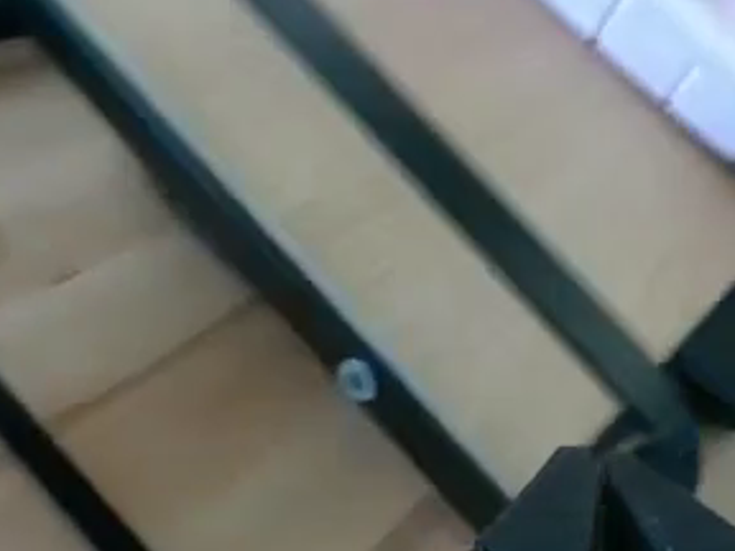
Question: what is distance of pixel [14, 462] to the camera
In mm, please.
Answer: 262 millimetres.

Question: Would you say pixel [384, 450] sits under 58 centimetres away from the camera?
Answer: Yes

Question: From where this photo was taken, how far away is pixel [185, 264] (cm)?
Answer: 32.6 centimetres from the camera.

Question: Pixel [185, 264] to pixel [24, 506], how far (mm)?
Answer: It's about 105 millimetres.

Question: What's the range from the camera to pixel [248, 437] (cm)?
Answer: I'd say 29.1 centimetres.

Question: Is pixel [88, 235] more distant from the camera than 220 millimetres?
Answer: Yes

